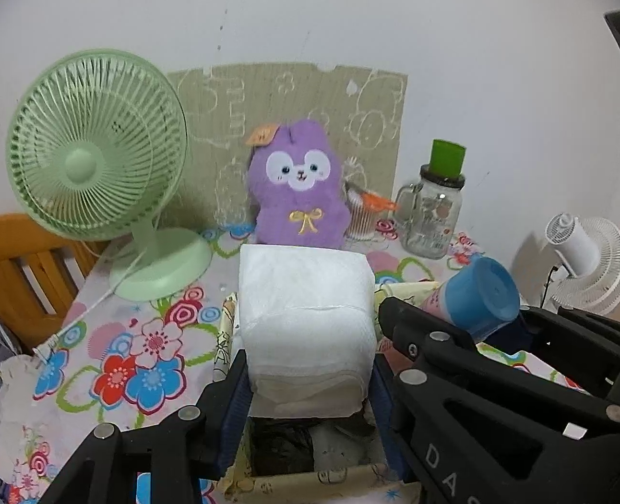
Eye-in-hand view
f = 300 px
So how far away from us is pixel (101, 292) in this picture in centimetres? Answer in a sentence. Answer: Looking through the camera, pixel (101, 292) is about 37.0 cm away.
The folded white towel at (306, 311) or pixel (482, 165), which one's closer? Answer in a sentence. Answer: Comparing pixel (482, 165) and the folded white towel at (306, 311), the smaller distance from the camera belongs to the folded white towel at (306, 311).
Can you tell how far the box at (306, 486) is from the camera in centimetres? Answer in a sentence. Answer: Looking through the camera, the box at (306, 486) is about 11.6 cm away.
How far is the folded white towel at (306, 311) away from pixel (466, 290) in centimetres? Answer in a sentence. Answer: The distance separating the folded white towel at (306, 311) and pixel (466, 290) is roughly 6.2 cm.
Could you estimate how far pixel (367, 154) is from the camera in centimetres? Answer in a sentence. Answer: The camera sees pixel (367, 154) at a depth of 50.0 cm.
